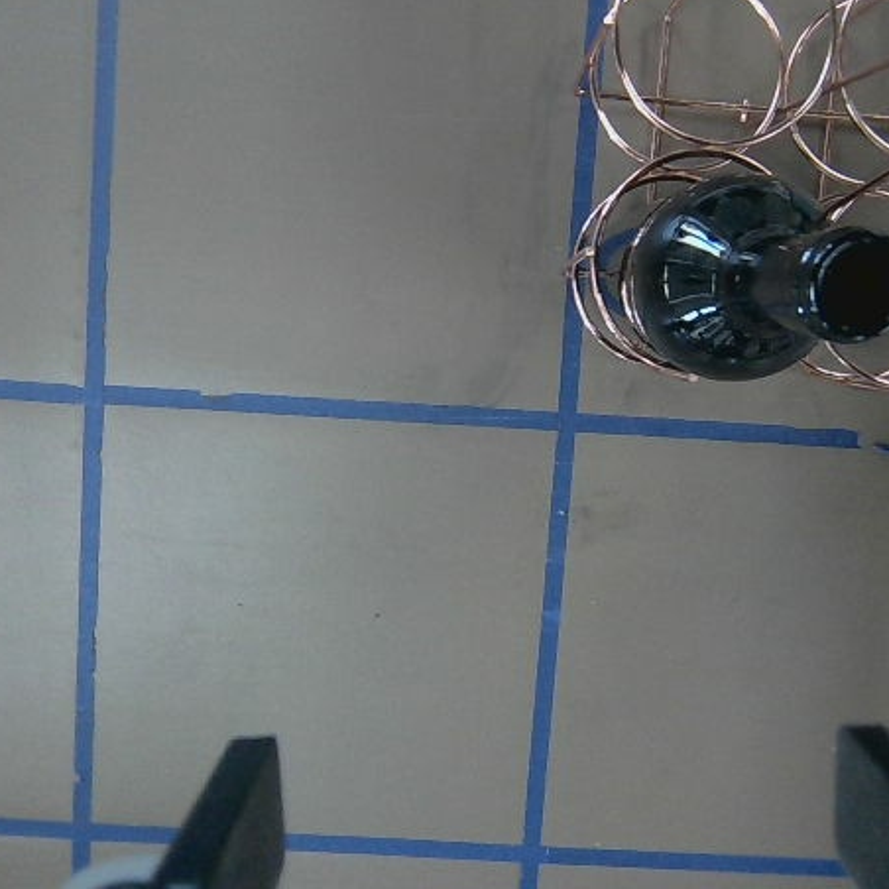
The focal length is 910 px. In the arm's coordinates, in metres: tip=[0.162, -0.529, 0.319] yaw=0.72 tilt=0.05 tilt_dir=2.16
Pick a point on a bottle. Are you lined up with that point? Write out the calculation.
Bottle: at (740, 274)
Where the gripper would land: (505, 503)
Error right in the image: about 0.067 m
Error up in the image: about 0.097 m
Image right, in the arm's axes = (cos(yaw), sin(yaw)) = (cos(0.72), sin(0.72)) = (0.752, 0.659)
Image up, in the arm's axes = (-sin(yaw), cos(yaw)) = (-0.659, 0.752)
Move = error right * image right + error up * image up = 0.067 * (0.752, 0.659) + 0.097 * (-0.659, 0.752) = (-0.014, 0.117) m
Goal = tip + move = (0.162, -0.529) + (-0.014, 0.117) = (0.148, -0.412) m
Distance to move = sqrt((-0.014)^2 + 0.117^2) = 0.118 m
Lined up (within 0.02 m)? 0.118 >= 0.02, so no
